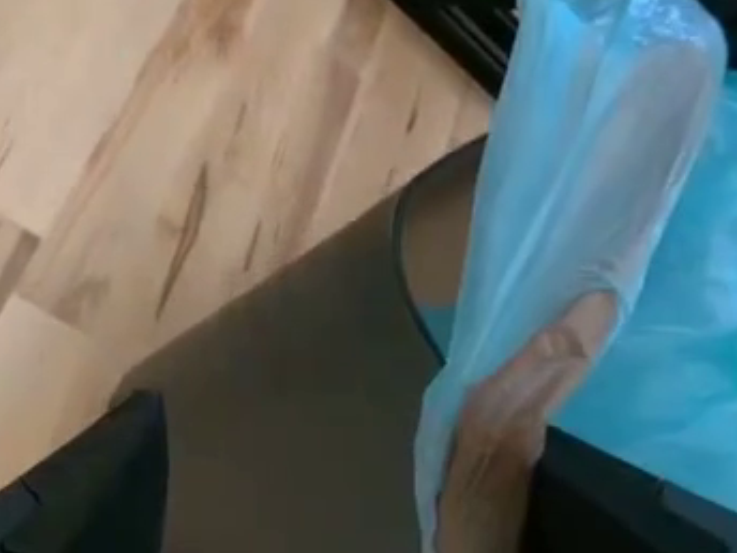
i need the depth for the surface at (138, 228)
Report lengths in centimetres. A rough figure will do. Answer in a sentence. In this image, the depth of the surface at (138, 228) is roughly 35cm.
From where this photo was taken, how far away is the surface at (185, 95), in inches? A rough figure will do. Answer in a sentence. From the viewpoint of this photo, the surface at (185, 95) is 16in away.
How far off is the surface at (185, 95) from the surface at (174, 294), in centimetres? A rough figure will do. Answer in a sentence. The surface at (185, 95) lies at a distance from the surface at (174, 294) of about 12cm.
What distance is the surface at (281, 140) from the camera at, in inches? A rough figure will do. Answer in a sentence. The depth of the surface at (281, 140) is 17in.
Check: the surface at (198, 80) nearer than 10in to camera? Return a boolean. false
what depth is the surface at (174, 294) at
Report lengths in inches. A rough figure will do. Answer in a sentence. The depth of the surface at (174, 294) is 14in.
